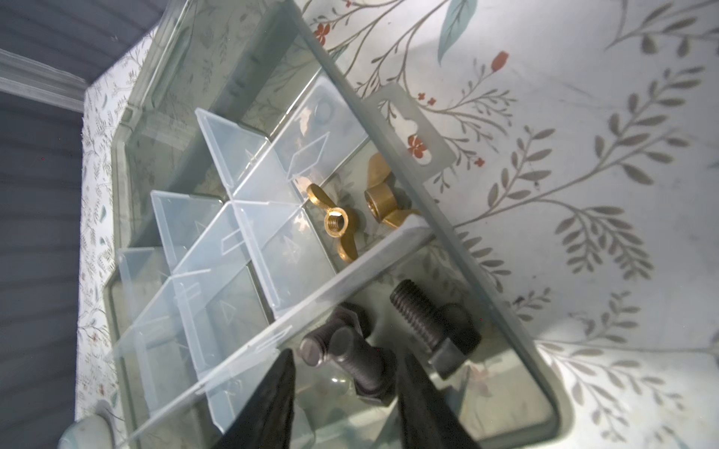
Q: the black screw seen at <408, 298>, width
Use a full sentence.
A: A gripper closing on the black screw seen at <408, 298> needs an opening of about 0.014 metres.
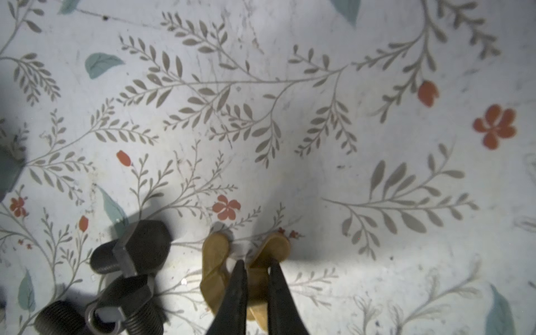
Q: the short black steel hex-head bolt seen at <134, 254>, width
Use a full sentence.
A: A gripper closing on the short black steel hex-head bolt seen at <134, 254> needs an opening of about 0.021 metres.
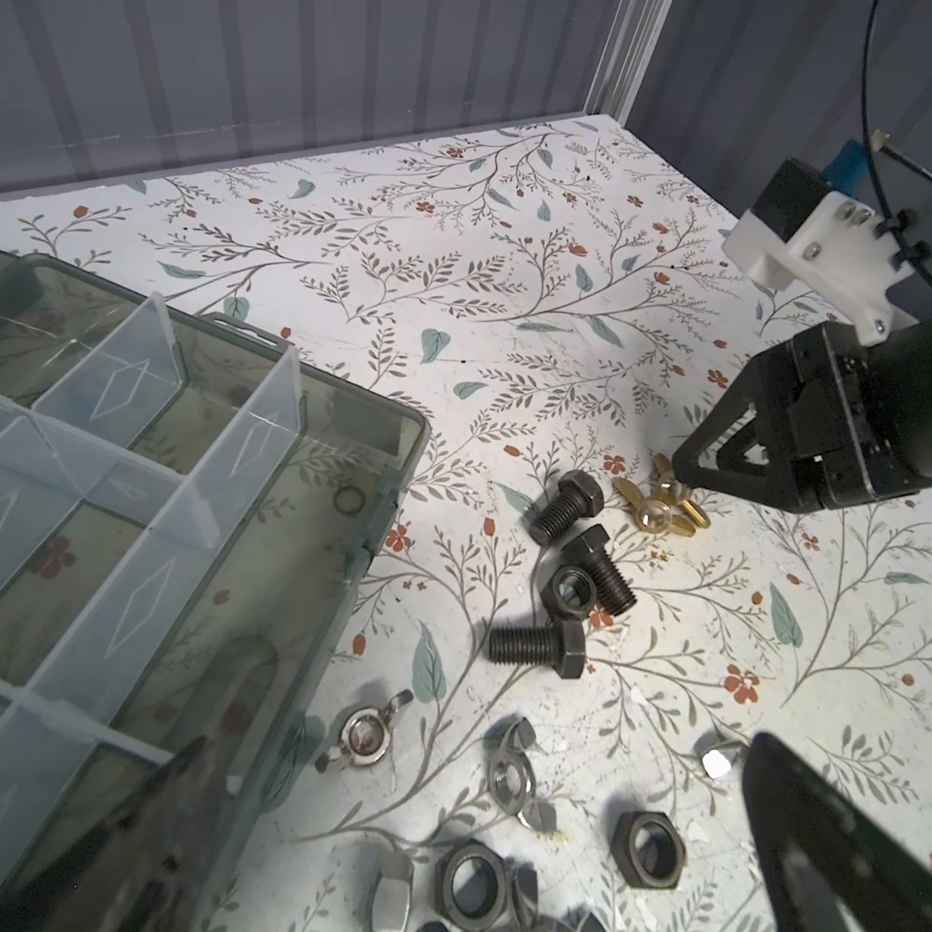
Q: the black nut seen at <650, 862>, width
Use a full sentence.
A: A gripper closing on the black nut seen at <650, 862> needs an opening of about 0.028 metres.
